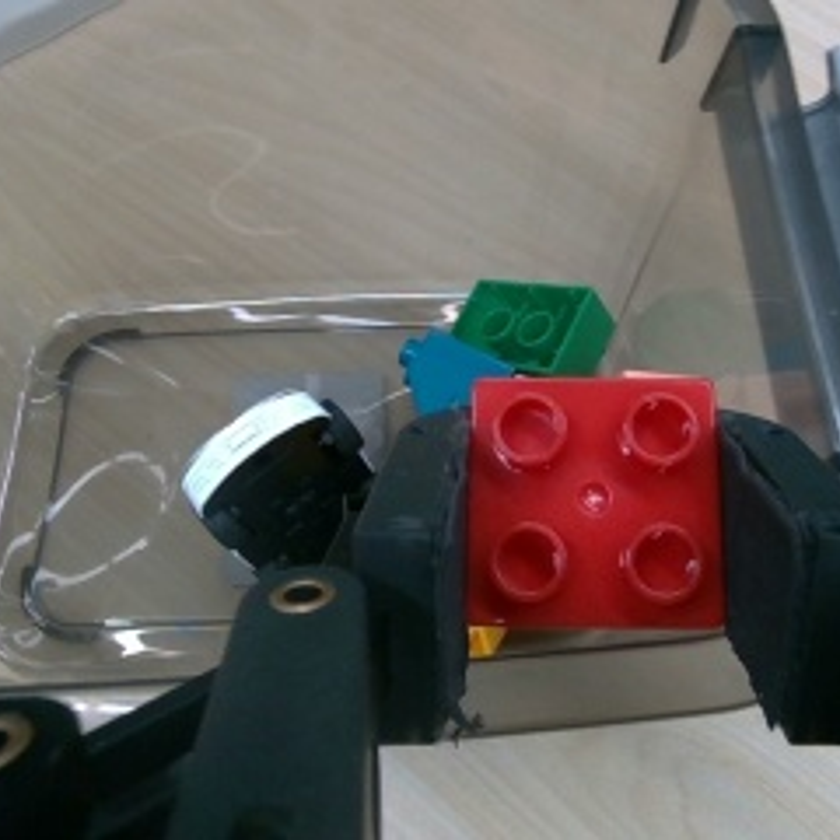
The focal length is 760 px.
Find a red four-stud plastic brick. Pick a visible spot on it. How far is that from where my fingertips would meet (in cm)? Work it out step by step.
Where the fingertips would meet: at (583, 463), depth ≈ 11.2 cm
Red four-stud plastic brick: at (593, 512), depth ≈ 9.6 cm
Ahead = object depth - fingertip depth = 9.6 - 11.2 = -1.6 cm
Right of the fingertips ≈ 0.0 cm
Down from the fingertips ≈ 0.5 cm
Total distance = sqrt(ahead^2 + right^2 + down^2) = sqrt((-1.6)^2 + 0.0^2 + 0.5^2) = 1.7 cm
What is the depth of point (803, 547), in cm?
7.2
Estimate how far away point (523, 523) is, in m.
0.095
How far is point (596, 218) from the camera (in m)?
0.290
